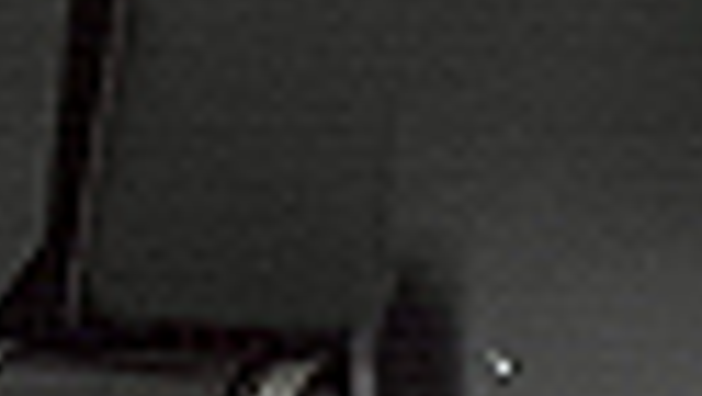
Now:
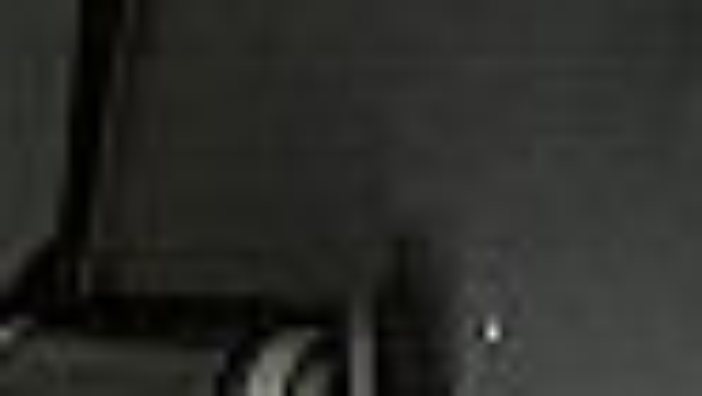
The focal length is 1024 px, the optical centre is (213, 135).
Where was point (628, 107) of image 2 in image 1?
[645, 135]
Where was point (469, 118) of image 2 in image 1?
[479, 144]
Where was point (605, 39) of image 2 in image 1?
[622, 64]
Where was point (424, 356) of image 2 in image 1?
[431, 392]
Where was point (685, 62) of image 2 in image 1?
out of view
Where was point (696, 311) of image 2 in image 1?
out of view
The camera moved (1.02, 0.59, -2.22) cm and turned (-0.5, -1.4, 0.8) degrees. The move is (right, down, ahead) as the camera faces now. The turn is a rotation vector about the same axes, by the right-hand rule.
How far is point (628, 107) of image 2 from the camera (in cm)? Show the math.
In image 1: (645, 135)
Lens distortion: small
Corrected for the turn = (645, 135) rotated by (0.5, 1.4, -0.8) degrees = (675, 120)
Shift in x = 675 - 628 = 47 px
Pixels from centre = 675 - 213 = 462 px
Depth = (focal length * move right - pixels from centre * move ahead) / shift = (1024 * 1.02 - 462 * (-2.22)) / 47 = (1044.48 - (-1025.64)) / 47 = 2070.12 / 47 = 44.0 cm
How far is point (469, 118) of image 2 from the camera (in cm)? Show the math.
In image 1: (479, 144)
Lens distortion: small
Corrected for the turn = (479, 144) rotated by (0.5, 1.4, -0.8) degrees = (506, 131)
Shift in x = 506 - 469 = 37 px
Pixels from centre = 506 - 213 = 293 px
Depth = (focal length * move right - pixels from centre * move ahead) / shift = (1024 * 1.02 - 293 * (-2.22)) / 37 = (1044.48 - (-650.46)) / 37 = 1694.94 / 37 = 45.8 cm
